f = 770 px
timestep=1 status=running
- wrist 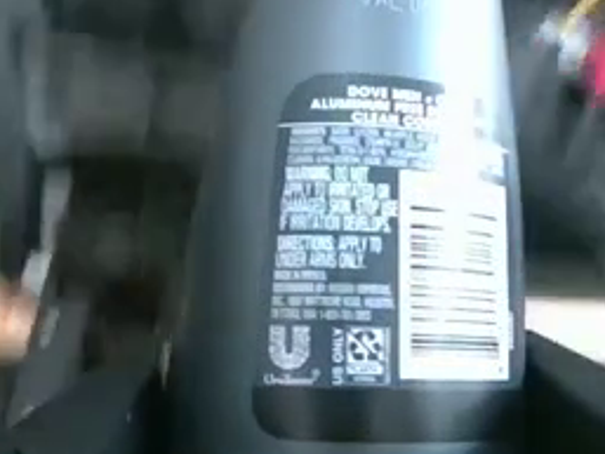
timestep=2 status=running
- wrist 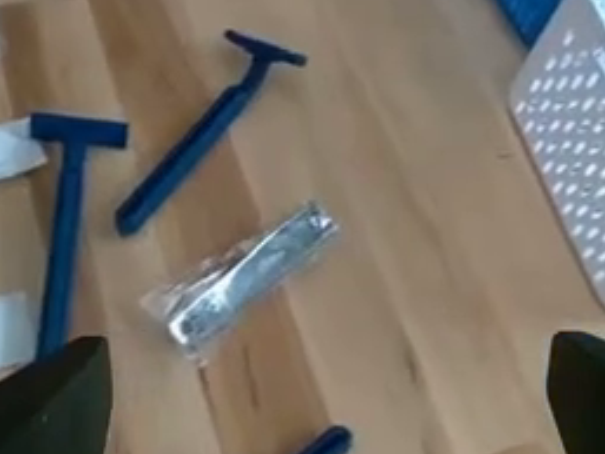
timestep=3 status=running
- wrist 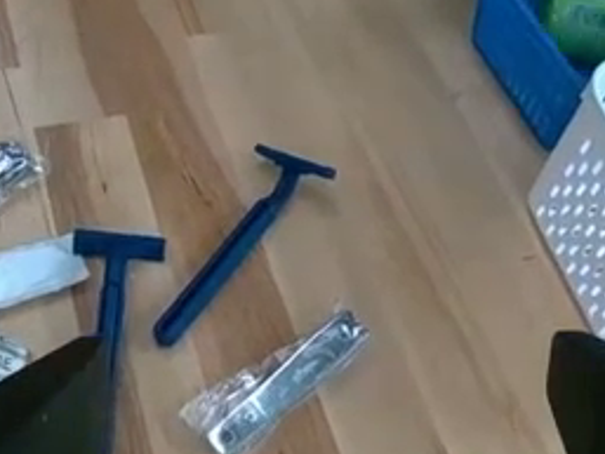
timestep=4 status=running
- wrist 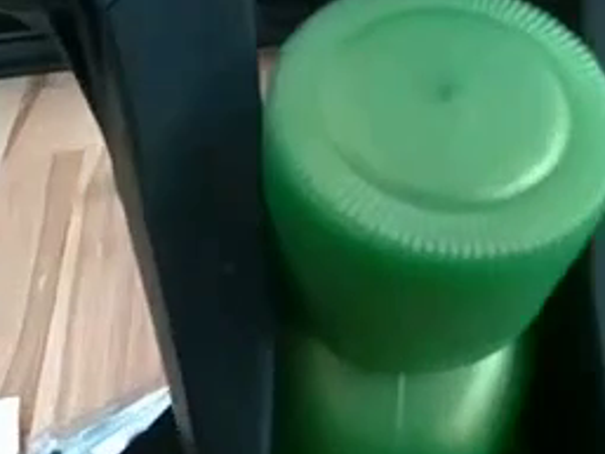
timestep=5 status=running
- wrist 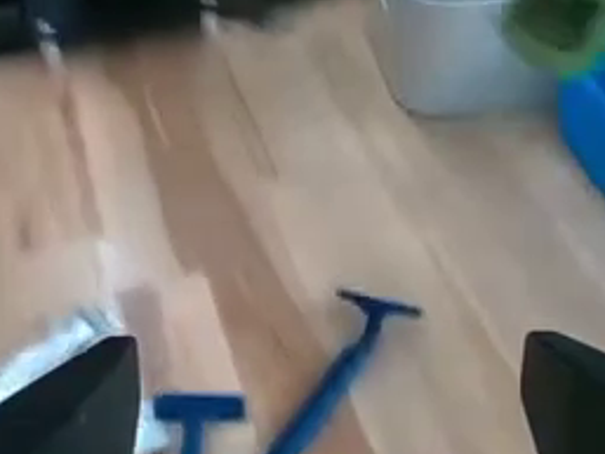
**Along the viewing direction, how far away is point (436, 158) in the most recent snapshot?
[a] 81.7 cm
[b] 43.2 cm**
b

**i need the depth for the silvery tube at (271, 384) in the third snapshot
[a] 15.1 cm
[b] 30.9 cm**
b

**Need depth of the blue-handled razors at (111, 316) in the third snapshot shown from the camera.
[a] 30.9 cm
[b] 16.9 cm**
a

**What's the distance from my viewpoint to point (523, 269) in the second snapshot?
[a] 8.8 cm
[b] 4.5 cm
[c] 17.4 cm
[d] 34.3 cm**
d

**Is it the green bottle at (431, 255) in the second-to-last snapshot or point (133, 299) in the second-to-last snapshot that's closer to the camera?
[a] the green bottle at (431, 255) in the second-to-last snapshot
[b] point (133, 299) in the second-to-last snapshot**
a

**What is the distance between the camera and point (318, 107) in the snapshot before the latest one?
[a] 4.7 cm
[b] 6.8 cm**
a

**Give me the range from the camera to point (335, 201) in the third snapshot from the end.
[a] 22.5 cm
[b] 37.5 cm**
b

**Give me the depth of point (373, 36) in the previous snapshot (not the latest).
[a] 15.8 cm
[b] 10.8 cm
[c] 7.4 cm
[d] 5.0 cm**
d

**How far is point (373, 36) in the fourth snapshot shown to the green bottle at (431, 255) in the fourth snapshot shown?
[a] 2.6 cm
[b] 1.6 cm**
b

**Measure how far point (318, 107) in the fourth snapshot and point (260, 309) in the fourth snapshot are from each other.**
1.9 cm

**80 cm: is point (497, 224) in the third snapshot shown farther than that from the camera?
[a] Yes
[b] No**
b

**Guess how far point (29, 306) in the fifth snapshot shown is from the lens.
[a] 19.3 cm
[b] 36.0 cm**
b

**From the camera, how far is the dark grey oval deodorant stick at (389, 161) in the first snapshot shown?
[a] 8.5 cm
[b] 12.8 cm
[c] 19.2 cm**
a

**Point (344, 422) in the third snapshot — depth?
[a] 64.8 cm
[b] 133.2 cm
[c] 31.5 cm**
c

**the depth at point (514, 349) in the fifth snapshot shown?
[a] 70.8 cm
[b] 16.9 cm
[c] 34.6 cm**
c

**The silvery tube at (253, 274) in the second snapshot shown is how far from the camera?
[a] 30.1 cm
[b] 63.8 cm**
a

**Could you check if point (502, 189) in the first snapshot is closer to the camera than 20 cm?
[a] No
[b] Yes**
b

